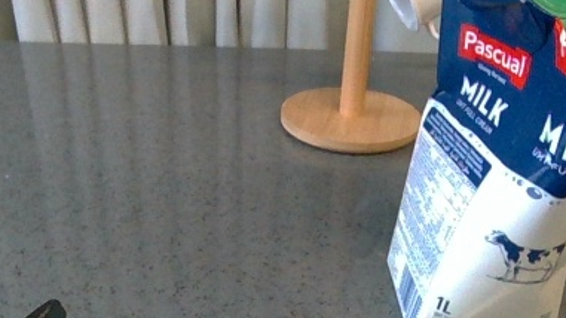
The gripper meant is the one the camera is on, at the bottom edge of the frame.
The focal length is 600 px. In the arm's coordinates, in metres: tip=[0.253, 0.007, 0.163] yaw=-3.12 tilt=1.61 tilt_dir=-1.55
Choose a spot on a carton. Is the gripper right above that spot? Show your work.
Carton: pixel (480, 250)
Where the gripper would land: below the picture
Error right in the picture ≈ 0.093 m
Error up in the picture ≈ 0.136 m
Picture right, in the arm's axes = (cos(yaw), sin(yaw)) = (cos(-3.12), sin(-3.12)) = (-1.000, -0.022)
Picture up, in the arm's axes = (-sin(yaw), cos(yaw)) = (0.022, -1.000)
Move = error right * picture right + error up * picture up = 0.093 * (-1.000, -0.022) + 0.136 * (0.022, -1.000) = (-0.090, -0.138) m
Target = tip + move = (0.253, 0.007) + (-0.090, -0.138) = (0.163, -0.131) m
Distance to move = sqrt((-0.090)^2 + (-0.138)^2) = 0.165 m
Lined up (within 0.02 m)? 0.165 >= 0.02, so no
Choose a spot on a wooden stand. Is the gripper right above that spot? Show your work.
Wooden stand: pixel (348, 119)
Where the gripper would land: below the picture
Error right in the picture ≈ 0.080 m
Error up in the picture ≈ 0.408 m
Picture right, in the arm's axes = (cos(yaw), sin(yaw)) = (cos(-3.12), sin(-3.12)) = (-1.000, -0.022)
Picture up, in the arm's axes = (-sin(yaw), cos(yaw)) = (0.022, -1.000)
Move = error right * picture right + error up * picture up = 0.080 * (-1.000, -0.022) + 0.408 * (0.022, -1.000) = (-0.071, -0.410) m
Target = tip + move = (0.253, 0.007) + (-0.071, -0.410) = (0.182, -0.403) m
Distance to move = sqrt((-0.071)^2 + (-0.410)^2) = 0.416 m
Lined up (within 0.02 m)? 0.416 >= 0.02, so no
